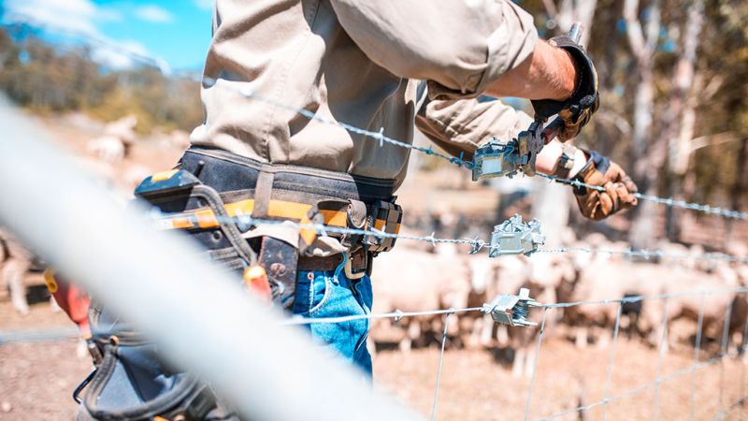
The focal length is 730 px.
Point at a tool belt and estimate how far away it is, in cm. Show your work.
Location: (270, 200)
Endpoints: (136, 191), (395, 232)
Size in the image = sqrt((395 - 136)**2 + (232 - 191)**2) = 262 px
Physical size ~ 35.2 cm
Distance = focal length * physical size / size in the image = 730 * 35.2 / 262 = 98.1 cm
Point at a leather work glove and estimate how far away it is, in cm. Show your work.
Location: (580, 95)
Endpoints: (566, 140), (580, 45)
Size in the image = sqrt((580 - 566)**2 + (140 - 45)**2) = 96 px
Physical size ~ 14.0 cm
Distance = focal length * physical size / size in the image = 730 * 14.0 / 96 = 106.5 cm
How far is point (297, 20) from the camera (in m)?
0.959
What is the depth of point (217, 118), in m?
0.985
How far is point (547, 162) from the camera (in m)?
1.318
